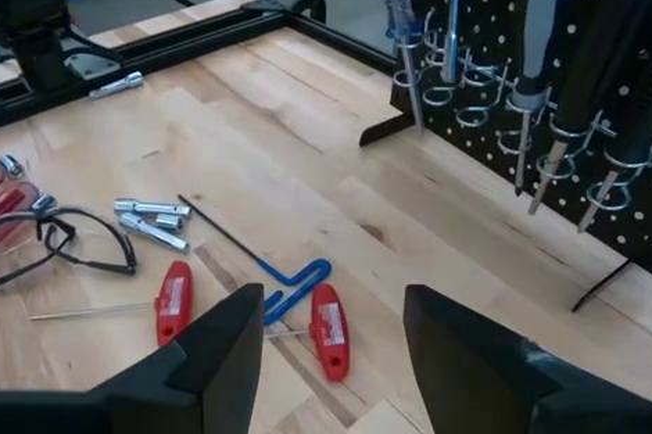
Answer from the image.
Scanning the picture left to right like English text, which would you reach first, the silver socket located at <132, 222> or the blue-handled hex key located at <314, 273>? the silver socket
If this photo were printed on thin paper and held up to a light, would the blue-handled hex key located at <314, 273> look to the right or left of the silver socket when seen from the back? left
